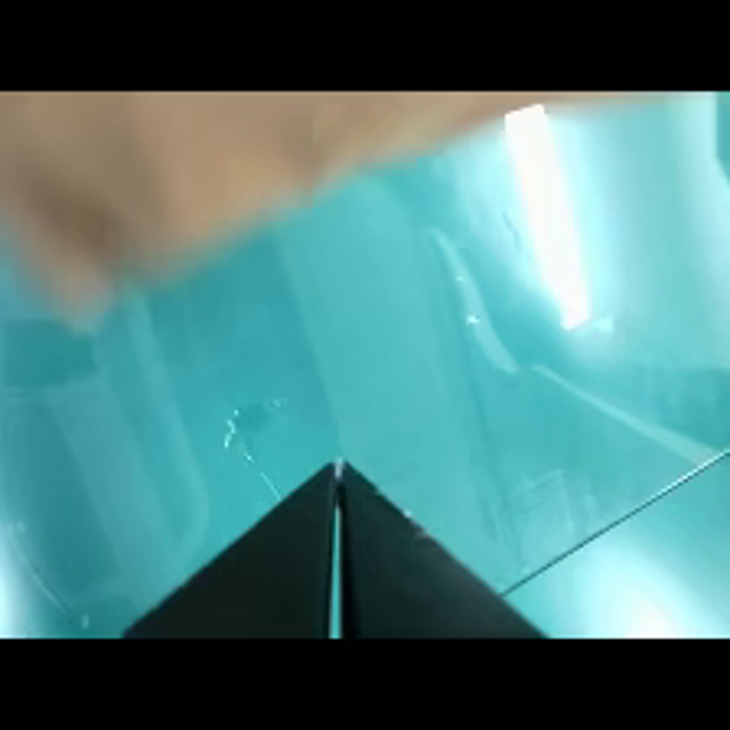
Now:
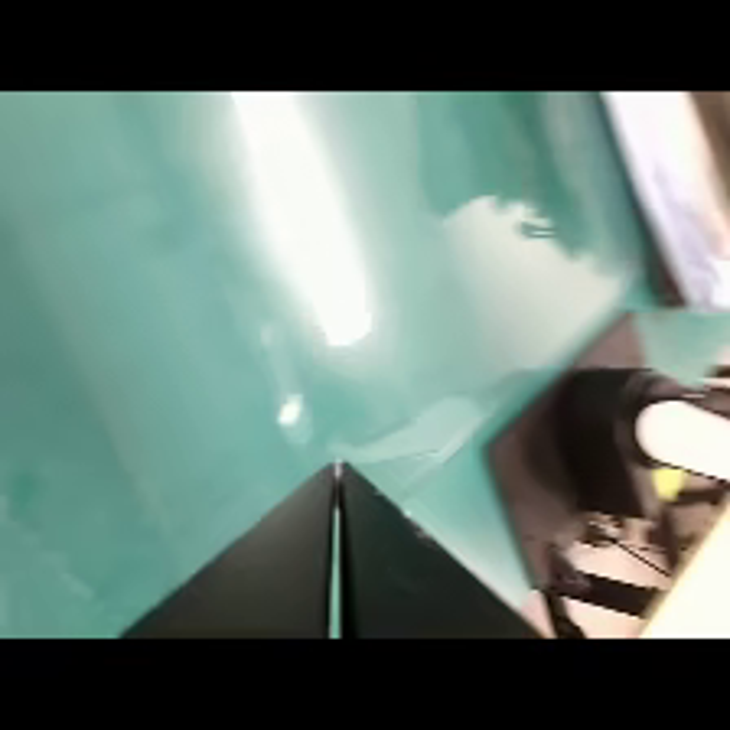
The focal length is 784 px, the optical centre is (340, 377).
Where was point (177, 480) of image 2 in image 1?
[436, 439]
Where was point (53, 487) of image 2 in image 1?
[324, 424]
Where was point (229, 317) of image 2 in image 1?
[511, 284]
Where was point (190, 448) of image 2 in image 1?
[453, 409]
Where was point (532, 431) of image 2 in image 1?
out of view
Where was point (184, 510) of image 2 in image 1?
[438, 468]
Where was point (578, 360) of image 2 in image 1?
out of view
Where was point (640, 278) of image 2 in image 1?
out of view
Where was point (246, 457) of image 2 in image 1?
[505, 428]
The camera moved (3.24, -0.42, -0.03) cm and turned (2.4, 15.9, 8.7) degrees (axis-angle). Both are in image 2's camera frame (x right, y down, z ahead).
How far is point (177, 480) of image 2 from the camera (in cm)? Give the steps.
Same point in image 1: (436, 439)
Lens distortion: small
Corrected for the turn = (436, 439) rotated by (-2.4, -15.9, -8.7) degrees = (229, 474)
Shift in x = 229 - 177 = 52 px
Pixels from centre = 229 - 340 = -111 px
Depth = (focal length * move right - pixels from centre * move ahead) / shift = (784 * 3.24 - (-111) * (-0.03)) / 52 = (2540.16 - 3.33) / 52 = 2536.83 / 52 = 48.8 cm
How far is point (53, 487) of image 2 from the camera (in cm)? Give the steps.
Same point in image 1: (324, 424)
Lens distortion: small
Corrected for the turn = (324, 424) rotated by (-2.4, -15.9, -8.7) degrees = (110, 479)
Shift in x = 110 - 53 = 57 px
Pixels from centre = 110 - 340 = -230 px
Depth = (focal length * move right - pixels from centre * move ahead) / shift = (784 * 3.24 - (-230) * (-0.03)) / 57 = (2540.16 - 6.9) / 57 = 2533.26 / 57 = 44.4 cm
